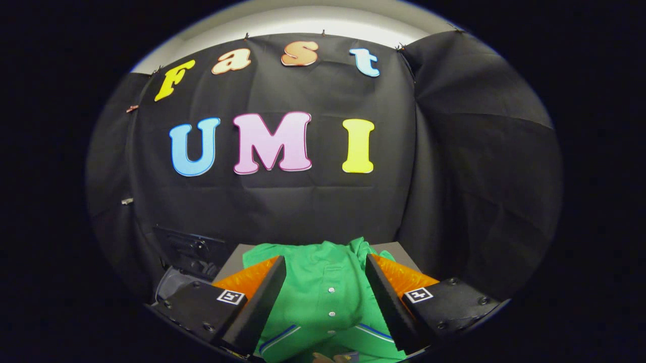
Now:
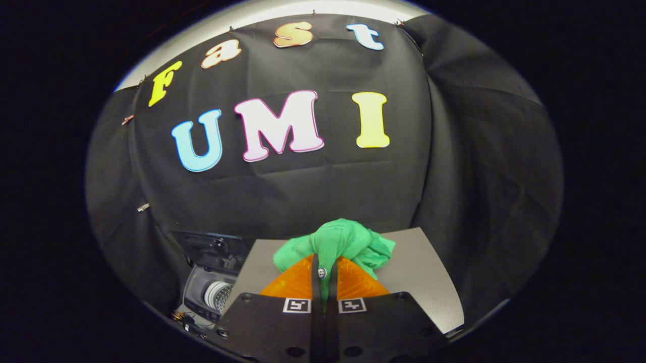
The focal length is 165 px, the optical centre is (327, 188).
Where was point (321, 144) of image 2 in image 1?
[308, 165]
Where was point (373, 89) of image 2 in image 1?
[363, 116]
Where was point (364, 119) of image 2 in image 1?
[351, 145]
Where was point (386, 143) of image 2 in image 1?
[370, 169]
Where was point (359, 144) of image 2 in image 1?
[344, 169]
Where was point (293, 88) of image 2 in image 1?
[291, 109]
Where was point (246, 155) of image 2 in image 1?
[237, 167]
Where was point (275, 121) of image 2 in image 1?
[269, 138]
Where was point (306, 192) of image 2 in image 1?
[289, 210]
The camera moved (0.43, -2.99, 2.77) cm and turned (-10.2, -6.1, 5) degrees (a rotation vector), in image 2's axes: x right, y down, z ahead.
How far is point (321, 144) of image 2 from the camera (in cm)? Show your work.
Same point in image 1: (308, 165)
Lens distortion: too large to triangulate
Depth by eye ≈ 69.8 cm
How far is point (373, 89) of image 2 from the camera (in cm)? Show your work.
Same point in image 1: (363, 116)
Lens distortion: too large to triangulate
Depth by eye ≈ 61.3 cm
